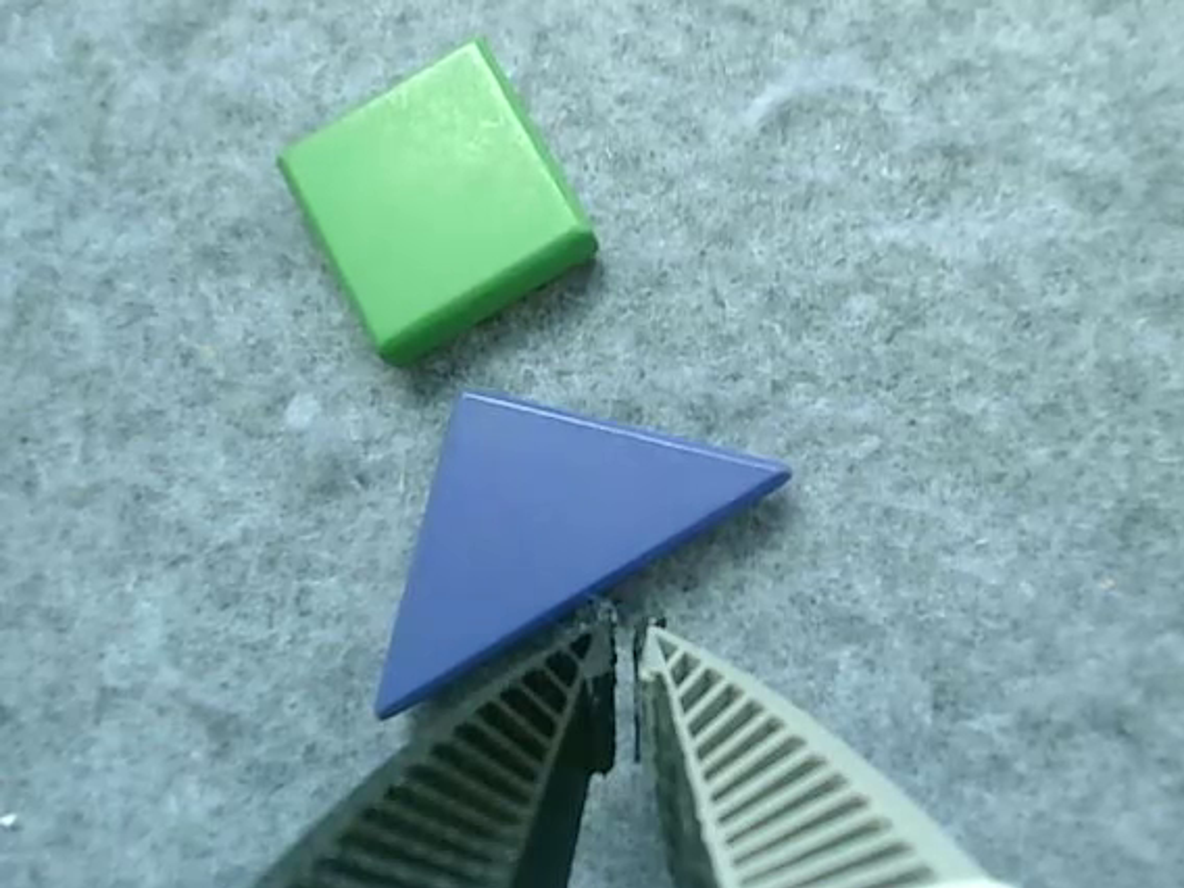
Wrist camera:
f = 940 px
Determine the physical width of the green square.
Side to side, the width of the green square is about 3.5 cm.
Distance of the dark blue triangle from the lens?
The depth of the dark blue triangle is 12.7 cm.
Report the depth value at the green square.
The range from the camera to the green square is 13.4 cm.
